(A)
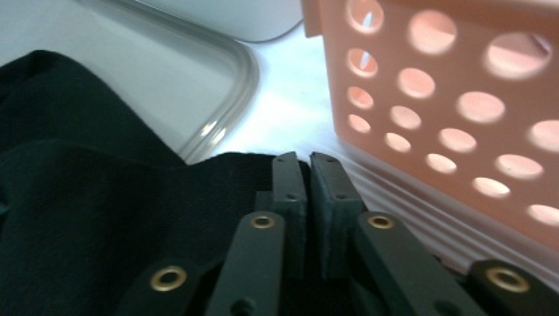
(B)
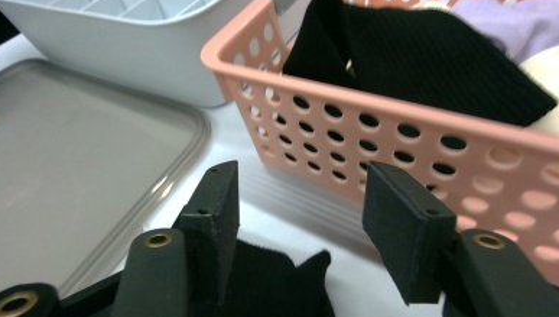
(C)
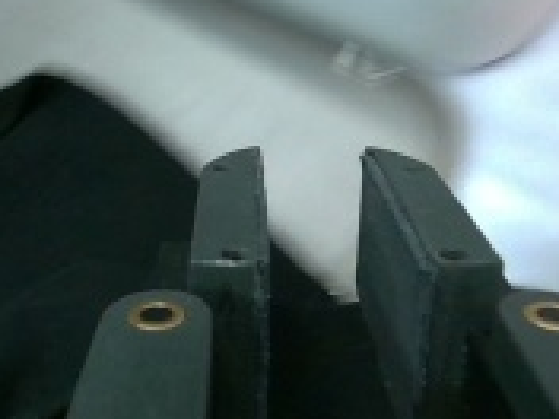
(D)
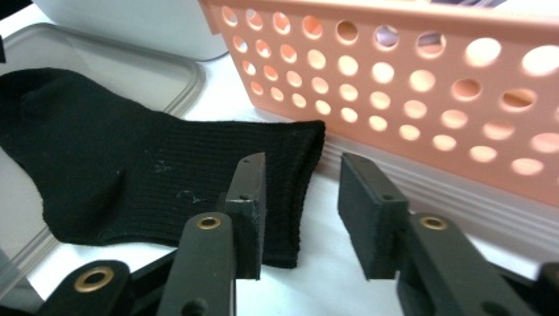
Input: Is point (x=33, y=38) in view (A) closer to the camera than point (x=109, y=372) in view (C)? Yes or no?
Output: No
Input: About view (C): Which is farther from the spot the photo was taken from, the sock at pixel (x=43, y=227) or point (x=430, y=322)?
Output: The sock at pixel (x=43, y=227)
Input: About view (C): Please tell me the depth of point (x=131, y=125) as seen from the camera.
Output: 22.8 centimeters
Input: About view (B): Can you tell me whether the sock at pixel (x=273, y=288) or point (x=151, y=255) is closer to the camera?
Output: Point (x=151, y=255)
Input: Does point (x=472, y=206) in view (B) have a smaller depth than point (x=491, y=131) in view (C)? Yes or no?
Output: Yes
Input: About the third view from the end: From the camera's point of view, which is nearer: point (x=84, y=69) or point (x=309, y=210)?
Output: Point (x=309, y=210)
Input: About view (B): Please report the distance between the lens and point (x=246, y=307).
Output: 15.0 centimeters
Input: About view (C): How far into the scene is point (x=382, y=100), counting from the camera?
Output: 21.4 centimeters
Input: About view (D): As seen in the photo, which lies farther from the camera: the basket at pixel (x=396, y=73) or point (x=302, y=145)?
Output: Point (x=302, y=145)
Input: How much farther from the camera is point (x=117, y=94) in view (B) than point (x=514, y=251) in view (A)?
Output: 19.4 centimeters
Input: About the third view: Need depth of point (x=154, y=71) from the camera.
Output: 24.5 centimeters
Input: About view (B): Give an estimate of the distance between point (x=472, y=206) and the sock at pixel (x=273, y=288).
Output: 9.6 centimeters
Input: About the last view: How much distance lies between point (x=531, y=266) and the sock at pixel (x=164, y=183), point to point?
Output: 17.6 centimeters
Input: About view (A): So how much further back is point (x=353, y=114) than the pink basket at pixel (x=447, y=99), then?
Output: 3.3 centimeters
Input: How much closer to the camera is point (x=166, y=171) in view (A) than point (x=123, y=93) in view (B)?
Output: 17.7 centimeters
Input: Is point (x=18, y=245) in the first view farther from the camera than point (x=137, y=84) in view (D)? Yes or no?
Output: No
